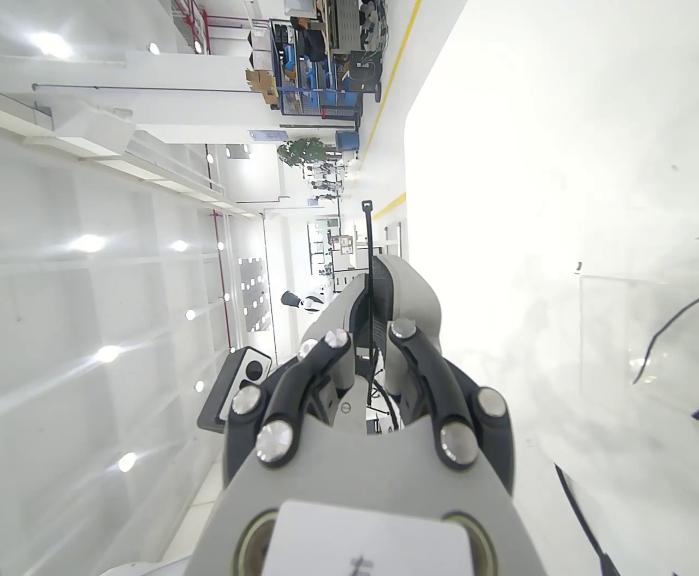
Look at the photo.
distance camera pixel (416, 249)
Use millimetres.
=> ~630 millimetres.
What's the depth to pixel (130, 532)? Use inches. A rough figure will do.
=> ~143 inches.
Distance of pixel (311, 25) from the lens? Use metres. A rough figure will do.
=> ~3.05 metres.
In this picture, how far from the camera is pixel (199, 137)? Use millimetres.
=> ~4405 millimetres.
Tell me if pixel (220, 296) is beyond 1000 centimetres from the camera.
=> No.
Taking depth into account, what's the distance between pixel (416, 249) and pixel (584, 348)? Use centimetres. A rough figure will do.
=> ~44 centimetres.
